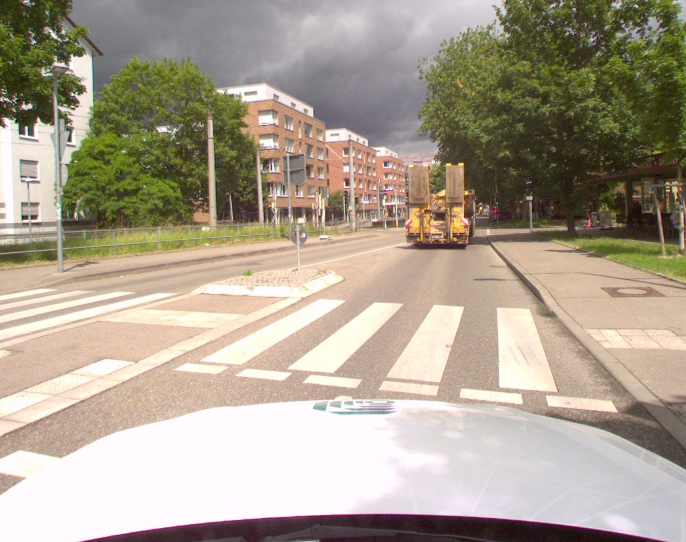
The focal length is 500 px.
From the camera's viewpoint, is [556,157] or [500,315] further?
[556,157]

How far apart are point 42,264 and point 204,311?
9.44 metres

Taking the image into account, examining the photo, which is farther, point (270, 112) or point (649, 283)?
point (270, 112)

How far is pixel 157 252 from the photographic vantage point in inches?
738

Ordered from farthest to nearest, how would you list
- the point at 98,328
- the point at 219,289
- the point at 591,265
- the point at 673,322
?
the point at 591,265, the point at 219,289, the point at 98,328, the point at 673,322

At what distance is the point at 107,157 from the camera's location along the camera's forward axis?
33.2 m

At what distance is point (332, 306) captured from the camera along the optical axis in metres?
8.52

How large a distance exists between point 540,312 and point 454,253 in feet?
36.5

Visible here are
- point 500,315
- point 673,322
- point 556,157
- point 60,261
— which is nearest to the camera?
point 673,322

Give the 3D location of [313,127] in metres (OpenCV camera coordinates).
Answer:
(-4.13, -20.04, 69.17)

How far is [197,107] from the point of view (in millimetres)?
34636

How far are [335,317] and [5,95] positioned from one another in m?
11.7

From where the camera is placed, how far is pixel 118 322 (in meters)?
7.44

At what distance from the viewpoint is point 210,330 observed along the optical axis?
22.9 feet

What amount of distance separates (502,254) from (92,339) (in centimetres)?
1328

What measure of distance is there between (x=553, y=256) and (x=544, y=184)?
30.3 ft

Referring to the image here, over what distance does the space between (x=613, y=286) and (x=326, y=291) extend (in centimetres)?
520

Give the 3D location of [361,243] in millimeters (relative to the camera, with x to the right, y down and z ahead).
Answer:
(912, -1409, 25224)

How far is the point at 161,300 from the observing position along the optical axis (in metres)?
9.46

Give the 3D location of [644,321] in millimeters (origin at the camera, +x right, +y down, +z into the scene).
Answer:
(4012, 630, 6771)

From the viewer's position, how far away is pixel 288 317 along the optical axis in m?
7.67

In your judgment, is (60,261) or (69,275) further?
(60,261)

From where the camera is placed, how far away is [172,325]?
726cm
